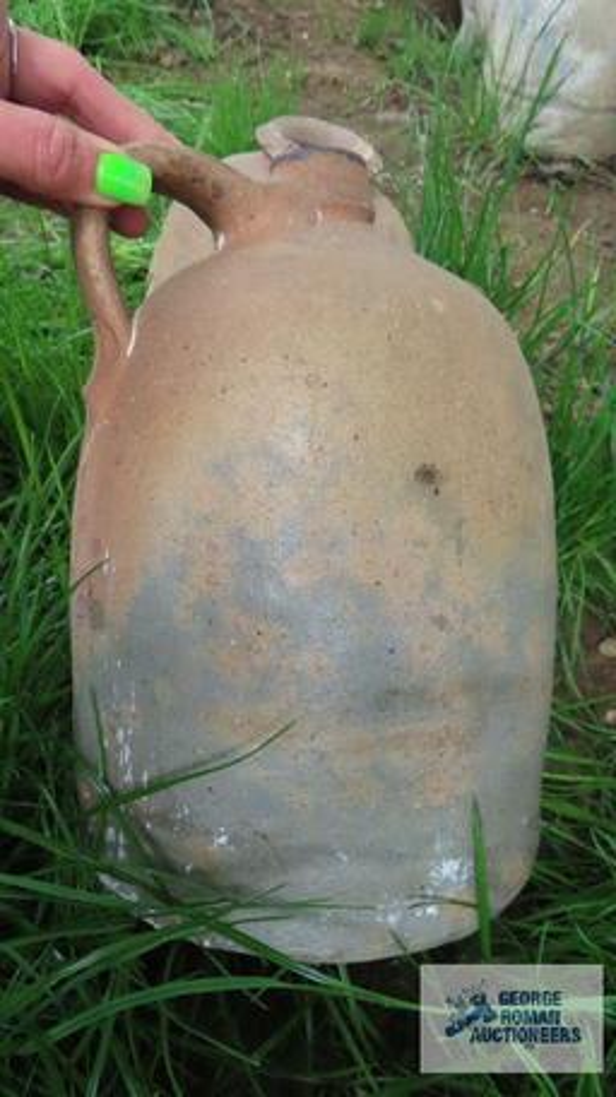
Q: Need depth of the jug neck seen at (304, 184) from the camera.
(A) 0.716 metres
(B) 1.860 metres
(C) 1.154 metres
A: A
Q: From where this photo was taken, how far away is the jug handle?
(A) 1.469 metres
(B) 3.106 metres
(C) 0.695 metres
A: C
Q: The stoneware jug seen at (311, 559) is how far from the camera?
(A) 0.651 metres
(B) 1.100 metres
A: A
Q: Which is further off, the spot at pixel (70, 362) or the spot at pixel (184, 821)?
(A) the spot at pixel (184, 821)
(B) the spot at pixel (70, 362)
A: B
